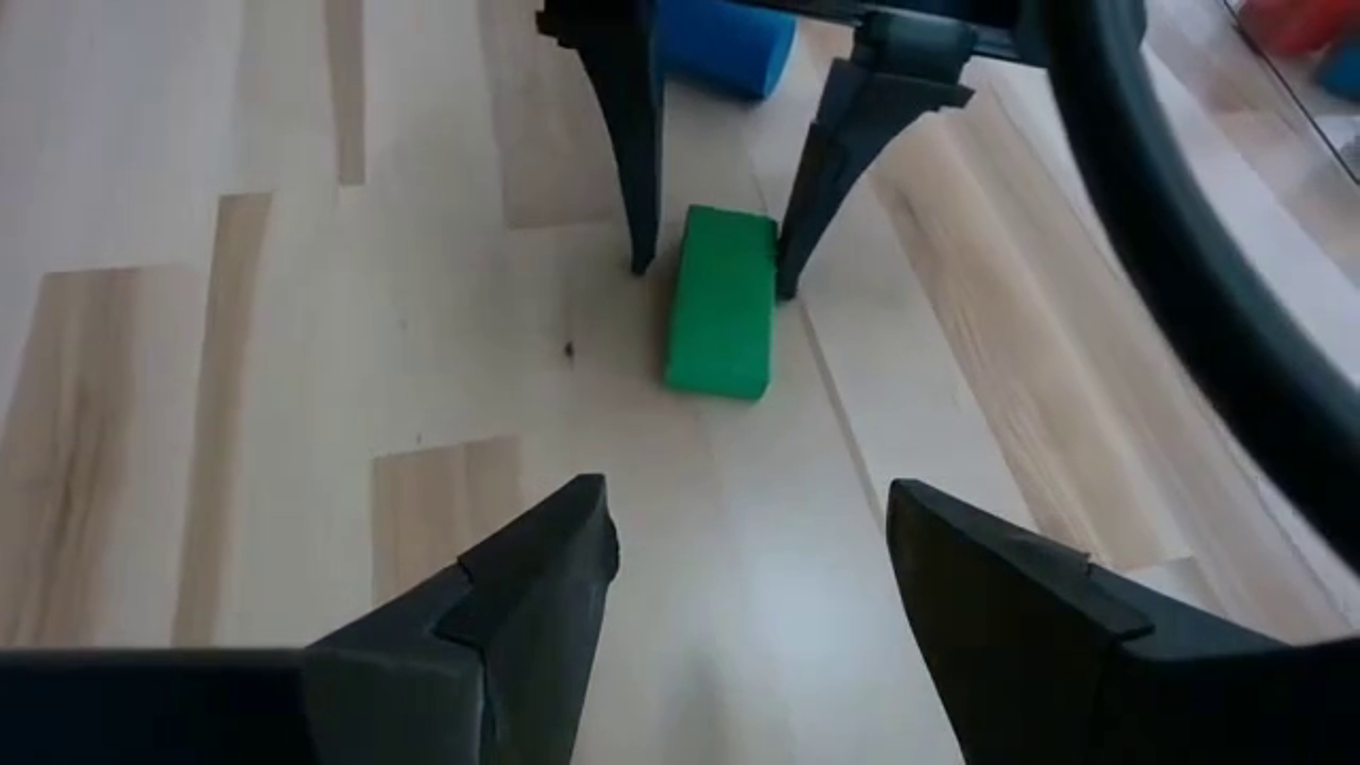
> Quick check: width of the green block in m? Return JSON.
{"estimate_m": 0.029}
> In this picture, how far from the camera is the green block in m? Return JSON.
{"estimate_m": 0.207}
